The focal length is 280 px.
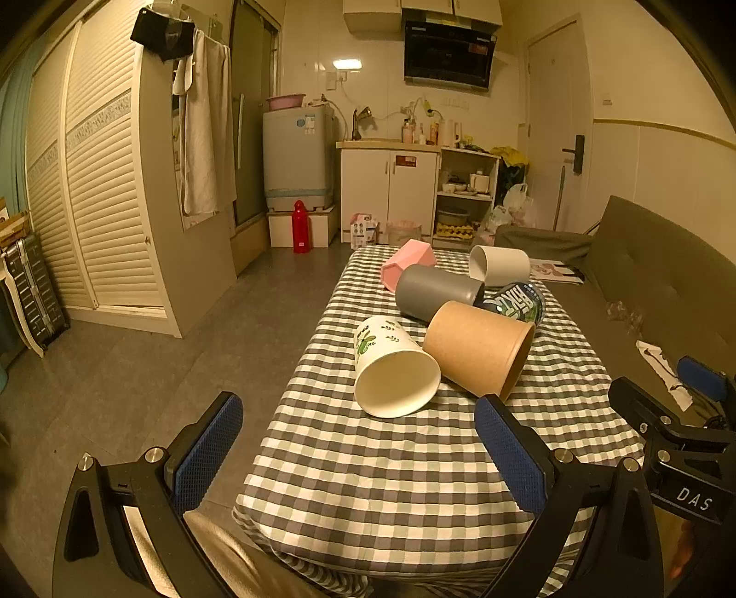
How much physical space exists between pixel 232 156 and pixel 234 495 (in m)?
1.548

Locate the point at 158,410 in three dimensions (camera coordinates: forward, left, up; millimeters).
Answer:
(765, 688, -332)

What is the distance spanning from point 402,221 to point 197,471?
200.0cm

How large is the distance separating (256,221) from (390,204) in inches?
37.96

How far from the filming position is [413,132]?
1742mm

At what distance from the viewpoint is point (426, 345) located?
25.4 centimetres

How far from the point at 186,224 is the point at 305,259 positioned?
0.925 metres

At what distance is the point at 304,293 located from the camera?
146.3 cm

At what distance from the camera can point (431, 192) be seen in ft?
6.069

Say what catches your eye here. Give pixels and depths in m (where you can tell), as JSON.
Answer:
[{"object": "pink cup", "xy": [406, 264]}, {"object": "louvred wardrobe", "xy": [92, 184]}, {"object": "grey cup", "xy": [437, 292], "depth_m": 0.316}, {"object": "brown paper cup", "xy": [478, 347], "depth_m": 0.214}, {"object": "white leaf-print paper cup", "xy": [391, 365], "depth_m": 0.210}, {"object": "checked tablecloth", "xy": [368, 482], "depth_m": 0.177}]

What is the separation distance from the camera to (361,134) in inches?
78.41

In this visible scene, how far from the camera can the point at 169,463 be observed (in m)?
0.059

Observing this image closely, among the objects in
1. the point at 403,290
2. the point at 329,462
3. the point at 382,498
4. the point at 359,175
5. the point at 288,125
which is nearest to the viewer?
the point at 382,498

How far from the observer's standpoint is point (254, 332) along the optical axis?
1.168 m

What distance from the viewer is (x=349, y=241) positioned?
2116mm

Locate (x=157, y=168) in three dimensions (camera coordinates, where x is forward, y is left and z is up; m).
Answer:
(0.787, 0.777, 0.570)

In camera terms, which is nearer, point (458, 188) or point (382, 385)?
point (382, 385)

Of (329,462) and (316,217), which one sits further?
(316,217)
